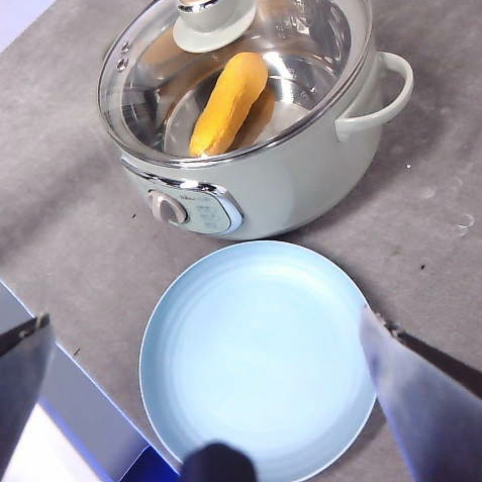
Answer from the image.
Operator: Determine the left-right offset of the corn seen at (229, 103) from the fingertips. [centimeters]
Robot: My estimate is 1.9 centimeters to the right.
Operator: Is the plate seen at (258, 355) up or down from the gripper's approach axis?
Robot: You'd move down.
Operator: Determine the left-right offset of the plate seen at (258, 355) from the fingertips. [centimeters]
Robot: My estimate is 4.1 centimeters to the right.
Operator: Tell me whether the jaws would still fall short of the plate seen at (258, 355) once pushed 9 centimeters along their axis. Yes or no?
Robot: Yes
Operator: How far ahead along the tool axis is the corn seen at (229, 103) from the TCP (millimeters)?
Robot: 323 millimeters forward.
